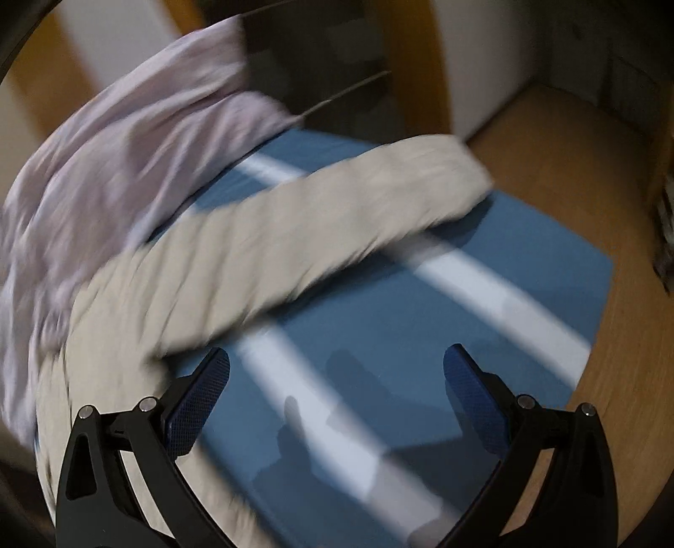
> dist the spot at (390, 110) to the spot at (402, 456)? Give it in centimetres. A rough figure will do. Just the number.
155
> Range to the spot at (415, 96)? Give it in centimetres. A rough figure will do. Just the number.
112
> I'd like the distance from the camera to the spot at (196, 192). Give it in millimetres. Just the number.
373
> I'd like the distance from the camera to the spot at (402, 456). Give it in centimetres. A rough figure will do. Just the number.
12
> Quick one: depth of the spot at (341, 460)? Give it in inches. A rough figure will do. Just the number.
5
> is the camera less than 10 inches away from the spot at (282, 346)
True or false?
true
